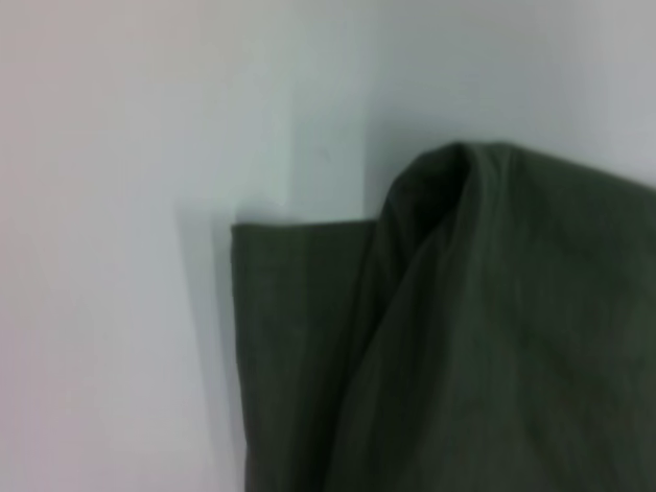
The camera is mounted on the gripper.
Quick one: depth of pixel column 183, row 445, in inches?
Around 7.5 in.

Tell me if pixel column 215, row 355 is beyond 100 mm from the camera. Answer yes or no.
yes

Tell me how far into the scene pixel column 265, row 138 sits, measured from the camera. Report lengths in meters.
Around 0.214 m.

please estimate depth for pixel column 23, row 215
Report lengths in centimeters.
It's 17.7 cm away.

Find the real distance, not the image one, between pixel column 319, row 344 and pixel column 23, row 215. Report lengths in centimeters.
Roughly 9.6 cm.

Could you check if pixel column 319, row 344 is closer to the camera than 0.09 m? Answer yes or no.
no

